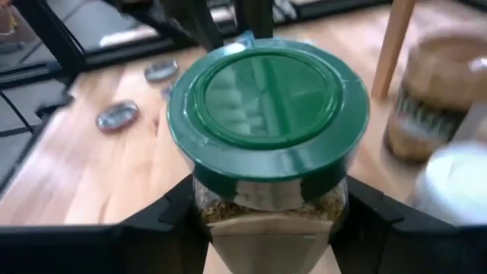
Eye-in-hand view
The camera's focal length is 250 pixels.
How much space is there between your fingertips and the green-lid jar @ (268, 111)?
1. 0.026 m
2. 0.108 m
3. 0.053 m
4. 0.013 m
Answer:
3
